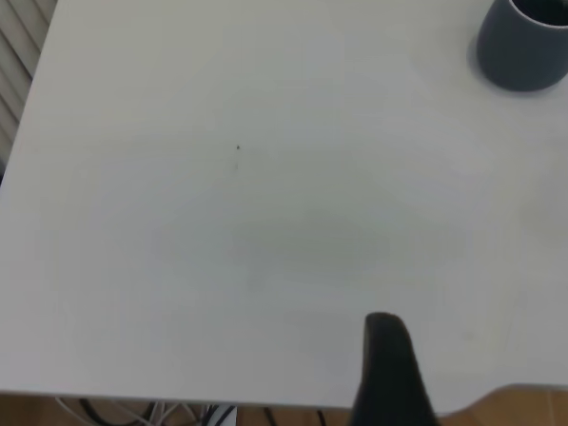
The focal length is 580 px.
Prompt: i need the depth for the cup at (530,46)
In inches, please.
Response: 20.8 in

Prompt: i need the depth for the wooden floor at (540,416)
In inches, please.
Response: 58.0 in

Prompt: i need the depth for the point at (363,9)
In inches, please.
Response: 25.1 in

